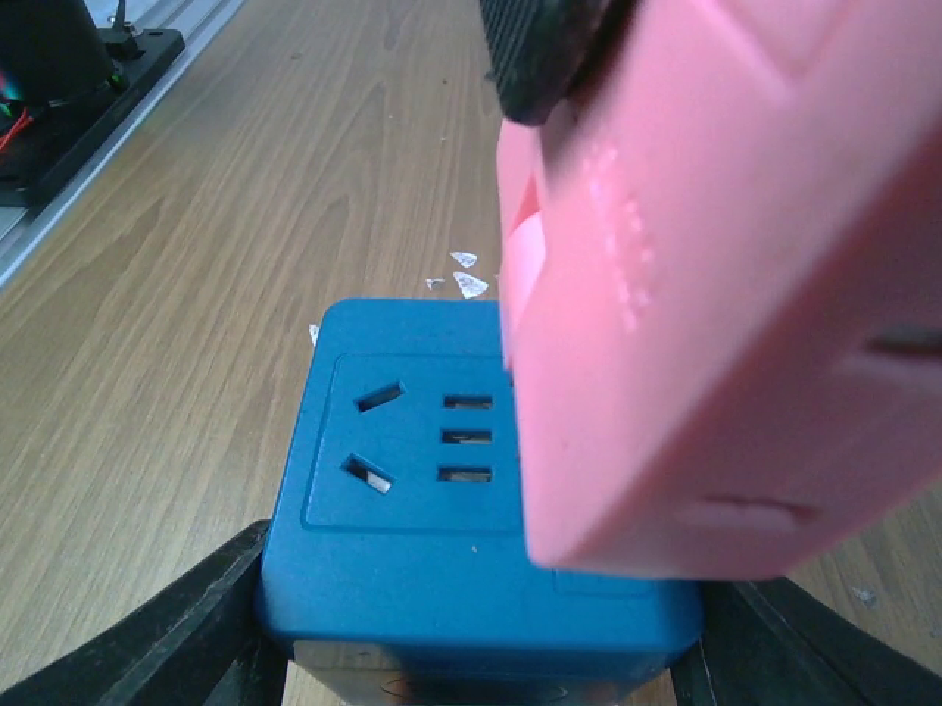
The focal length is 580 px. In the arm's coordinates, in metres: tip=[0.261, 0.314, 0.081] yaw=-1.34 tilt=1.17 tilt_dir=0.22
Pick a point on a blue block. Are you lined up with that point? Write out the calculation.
Blue block: pixel (404, 592)
Spot straight below the gripper: (476, 553)
Offset right in the picture: about -0.009 m
Offset up in the picture: about -0.013 m
Picture right, in the arm's axes = (cos(yaw), sin(yaw)) = (cos(-1.34), sin(-1.34)) = (0.229, -0.973)
Picture up, in the arm's axes = (-sin(yaw), cos(yaw)) = (0.973, 0.229)
Move = offset right * picture right + offset up * picture up = -0.009 * (0.229, -0.973) + (-0.013) * (0.973, 0.229) = (-0.015, 0.006) m
Goal = tip + move = (0.261, 0.314) + (-0.015, 0.006) = (0.246, 0.320) m
Length of the move = sqrt((-0.015)^2 + 0.006^2) = 0.016 m
Lined up (within 0.02 m)? 0.016 < 0.02, so yes
